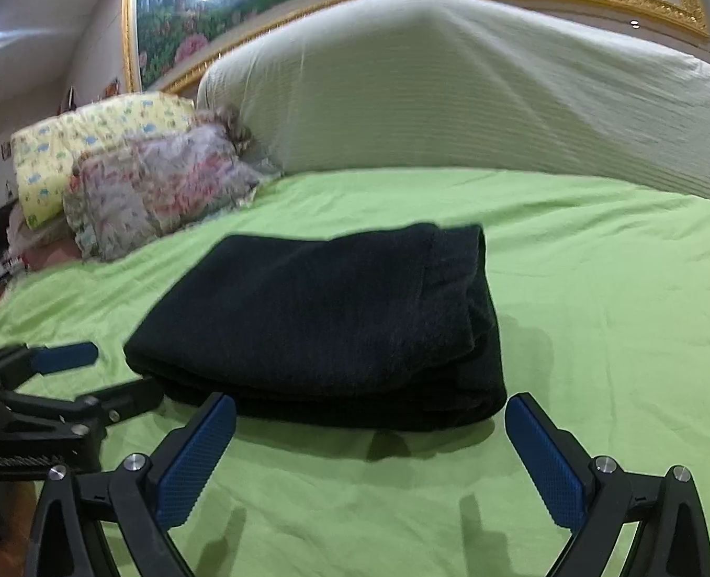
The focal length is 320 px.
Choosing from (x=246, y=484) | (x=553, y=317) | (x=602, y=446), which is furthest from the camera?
(x=553, y=317)

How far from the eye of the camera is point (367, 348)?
0.504ft

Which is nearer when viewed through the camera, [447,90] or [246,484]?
[246,484]

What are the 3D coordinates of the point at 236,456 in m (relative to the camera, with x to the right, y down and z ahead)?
(-0.072, 0.098, 0.163)

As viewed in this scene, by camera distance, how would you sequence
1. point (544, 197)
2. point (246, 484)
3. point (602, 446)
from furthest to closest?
1. point (544, 197)
2. point (246, 484)
3. point (602, 446)

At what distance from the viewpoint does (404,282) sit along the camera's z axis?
18.0 cm

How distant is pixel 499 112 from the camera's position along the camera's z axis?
0.383 meters

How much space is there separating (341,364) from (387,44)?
49.1cm

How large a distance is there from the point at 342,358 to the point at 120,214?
58.6cm

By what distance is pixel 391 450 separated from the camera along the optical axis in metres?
0.154

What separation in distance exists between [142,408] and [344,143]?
50.1 centimetres

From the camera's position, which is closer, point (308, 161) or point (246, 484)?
point (246, 484)

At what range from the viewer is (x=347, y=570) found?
0.101 meters

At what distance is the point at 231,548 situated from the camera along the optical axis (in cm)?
11.3

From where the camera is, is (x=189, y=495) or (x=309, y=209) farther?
(x=309, y=209)

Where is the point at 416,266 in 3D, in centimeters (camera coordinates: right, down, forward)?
(3.6, -1.3, 18.7)

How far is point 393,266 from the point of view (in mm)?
190

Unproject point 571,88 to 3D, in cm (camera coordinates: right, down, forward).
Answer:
(30.0, -29.3, 31.5)

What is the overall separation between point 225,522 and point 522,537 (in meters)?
0.147

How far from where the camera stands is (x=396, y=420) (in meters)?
0.158

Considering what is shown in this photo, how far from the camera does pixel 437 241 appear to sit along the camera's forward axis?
19.5cm

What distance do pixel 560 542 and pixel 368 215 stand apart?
390mm

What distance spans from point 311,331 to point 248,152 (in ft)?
1.927
